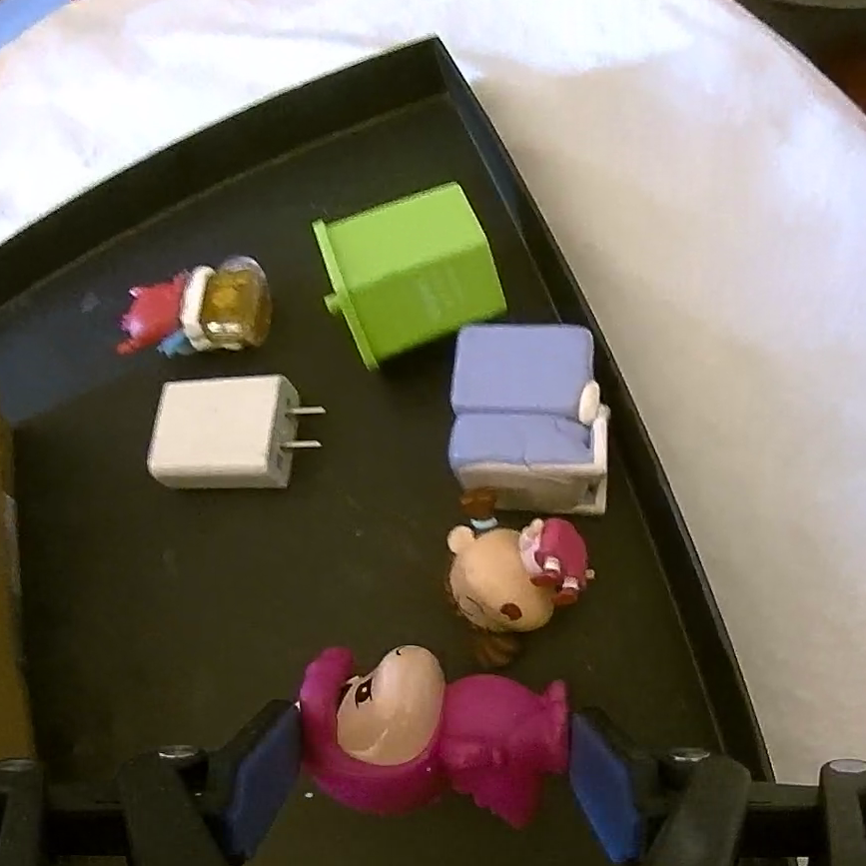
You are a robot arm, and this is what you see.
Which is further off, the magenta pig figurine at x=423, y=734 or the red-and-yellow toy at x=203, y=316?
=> The red-and-yellow toy.
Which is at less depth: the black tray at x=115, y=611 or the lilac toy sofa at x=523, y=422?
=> The lilac toy sofa.
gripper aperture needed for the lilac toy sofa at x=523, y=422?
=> 3.9 centimeters.
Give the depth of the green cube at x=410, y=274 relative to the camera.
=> 20.1 centimeters.
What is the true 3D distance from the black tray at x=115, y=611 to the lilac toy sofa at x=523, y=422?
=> 15.2 centimeters.
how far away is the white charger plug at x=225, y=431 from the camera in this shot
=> 22.7 centimeters.
